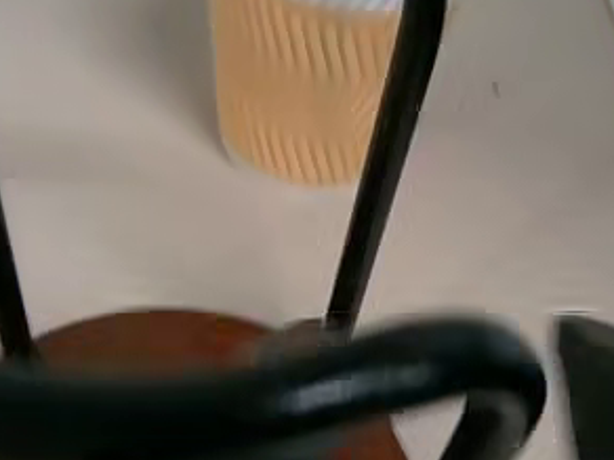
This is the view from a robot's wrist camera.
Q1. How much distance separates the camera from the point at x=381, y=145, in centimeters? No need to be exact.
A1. 13 centimeters

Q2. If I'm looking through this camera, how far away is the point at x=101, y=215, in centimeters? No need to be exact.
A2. 22 centimeters

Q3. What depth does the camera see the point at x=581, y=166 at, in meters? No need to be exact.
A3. 0.26 meters

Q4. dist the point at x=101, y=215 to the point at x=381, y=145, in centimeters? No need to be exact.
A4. 11 centimeters

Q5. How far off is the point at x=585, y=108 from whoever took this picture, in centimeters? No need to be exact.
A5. 28 centimeters

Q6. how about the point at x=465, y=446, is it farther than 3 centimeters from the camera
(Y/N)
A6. Y

